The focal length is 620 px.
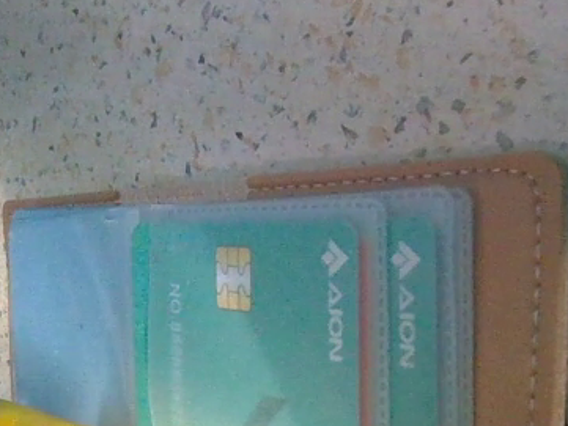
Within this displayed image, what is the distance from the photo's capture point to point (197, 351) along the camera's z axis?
115 millimetres

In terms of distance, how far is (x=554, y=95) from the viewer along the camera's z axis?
0.081 m

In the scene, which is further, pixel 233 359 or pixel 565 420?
pixel 233 359

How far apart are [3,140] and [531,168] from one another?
0.170 metres

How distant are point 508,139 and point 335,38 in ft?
0.125

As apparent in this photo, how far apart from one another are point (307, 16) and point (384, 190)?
0.125 feet

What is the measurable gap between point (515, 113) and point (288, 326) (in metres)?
0.048

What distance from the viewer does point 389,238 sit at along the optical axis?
90mm

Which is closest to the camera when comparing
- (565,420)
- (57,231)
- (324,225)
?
(565,420)

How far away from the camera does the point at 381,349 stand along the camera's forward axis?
3.52 inches

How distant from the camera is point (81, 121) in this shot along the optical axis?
0.170m

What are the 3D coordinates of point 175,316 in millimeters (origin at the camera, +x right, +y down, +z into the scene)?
(-21, 20, 120)

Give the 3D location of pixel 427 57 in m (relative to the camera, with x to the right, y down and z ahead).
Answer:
(0.022, -0.024, 0.096)

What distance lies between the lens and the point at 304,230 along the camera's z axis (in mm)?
100

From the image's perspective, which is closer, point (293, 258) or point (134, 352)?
point (293, 258)

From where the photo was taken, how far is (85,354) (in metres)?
0.144

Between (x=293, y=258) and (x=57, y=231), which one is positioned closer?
(x=293, y=258)

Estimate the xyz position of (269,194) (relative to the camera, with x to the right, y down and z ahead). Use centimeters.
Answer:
(-0.2, -0.3, 11.7)

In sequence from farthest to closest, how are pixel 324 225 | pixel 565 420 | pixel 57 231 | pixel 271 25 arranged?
pixel 57 231 > pixel 271 25 > pixel 324 225 > pixel 565 420

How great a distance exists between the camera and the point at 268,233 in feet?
0.344

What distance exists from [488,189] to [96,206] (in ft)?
0.300

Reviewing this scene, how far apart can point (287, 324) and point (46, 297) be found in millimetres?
80

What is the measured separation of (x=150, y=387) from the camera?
0.412 feet
